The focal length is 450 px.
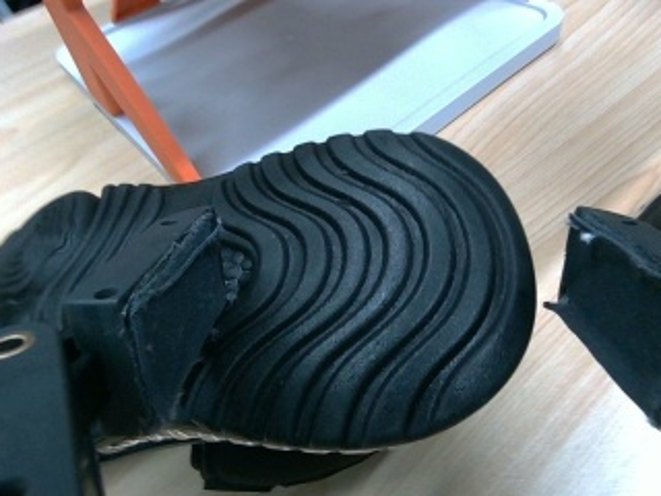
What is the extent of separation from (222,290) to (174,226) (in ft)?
0.060

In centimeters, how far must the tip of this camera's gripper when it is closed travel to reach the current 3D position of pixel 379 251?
0.7

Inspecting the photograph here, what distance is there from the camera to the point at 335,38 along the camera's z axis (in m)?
0.286

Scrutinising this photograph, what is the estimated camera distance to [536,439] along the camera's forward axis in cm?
13.7

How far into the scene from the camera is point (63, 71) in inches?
13.28

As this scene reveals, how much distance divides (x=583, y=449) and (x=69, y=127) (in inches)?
12.57

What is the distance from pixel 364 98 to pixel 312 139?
4.0 cm

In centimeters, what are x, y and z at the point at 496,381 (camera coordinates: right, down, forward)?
(3.4, 2.8, 9.0)

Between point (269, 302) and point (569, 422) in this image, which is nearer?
point (269, 302)

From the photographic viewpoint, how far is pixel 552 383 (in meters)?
0.146

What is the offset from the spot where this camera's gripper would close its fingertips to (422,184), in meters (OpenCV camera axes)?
(0.010, -0.011, 0.004)

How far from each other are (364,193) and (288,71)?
0.189 m

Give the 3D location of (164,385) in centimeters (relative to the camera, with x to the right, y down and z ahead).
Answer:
(-2.8, 2.3, 7.8)

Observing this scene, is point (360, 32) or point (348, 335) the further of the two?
point (360, 32)

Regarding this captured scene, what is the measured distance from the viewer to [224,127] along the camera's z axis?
0.248 meters

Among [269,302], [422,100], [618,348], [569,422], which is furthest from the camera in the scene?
[422,100]

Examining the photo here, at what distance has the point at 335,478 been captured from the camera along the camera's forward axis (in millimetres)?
139

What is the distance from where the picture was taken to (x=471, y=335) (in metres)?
0.093

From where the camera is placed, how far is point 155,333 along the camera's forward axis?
7.7 cm

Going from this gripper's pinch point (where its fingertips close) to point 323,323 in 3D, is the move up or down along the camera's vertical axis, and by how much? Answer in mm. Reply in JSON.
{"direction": "down", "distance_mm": 21}

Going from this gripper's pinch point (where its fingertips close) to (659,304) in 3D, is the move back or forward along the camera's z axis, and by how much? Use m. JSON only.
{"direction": "back", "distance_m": 0.036}

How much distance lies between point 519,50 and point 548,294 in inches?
5.93

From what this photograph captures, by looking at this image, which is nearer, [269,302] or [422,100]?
[269,302]

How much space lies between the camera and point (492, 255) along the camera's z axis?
100 millimetres

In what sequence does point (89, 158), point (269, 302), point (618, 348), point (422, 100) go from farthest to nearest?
1. point (89, 158)
2. point (422, 100)
3. point (269, 302)
4. point (618, 348)

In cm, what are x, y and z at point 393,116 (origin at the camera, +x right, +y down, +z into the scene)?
(3.3, -6.8, 23.0)

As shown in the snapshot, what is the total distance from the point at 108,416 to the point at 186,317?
0.021m
